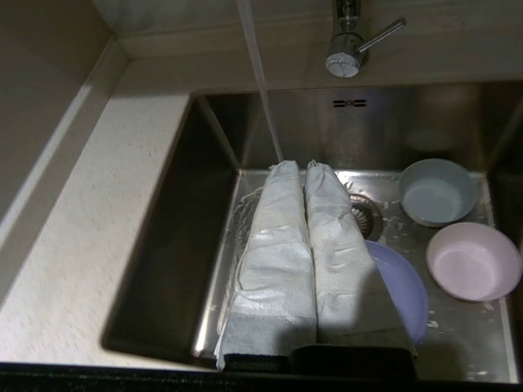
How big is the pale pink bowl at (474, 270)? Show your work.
Actual span ~ 11.5 cm
Endpoints: (474, 223), (474, 300)
Apparent span = 300 - 223 = 77 px
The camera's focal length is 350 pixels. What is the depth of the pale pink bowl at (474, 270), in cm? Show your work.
Depth = focal length * actual span / apparent span = 350 * 11.5 / 77 = 52.3 cm
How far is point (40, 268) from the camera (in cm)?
45.6
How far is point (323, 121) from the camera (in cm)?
57.8
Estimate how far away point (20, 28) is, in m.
0.474
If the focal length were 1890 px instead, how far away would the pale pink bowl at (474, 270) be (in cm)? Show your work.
Depth = focal length * actual span / apparent span = 1890 * 11.5 / 77 = 282.3 cm
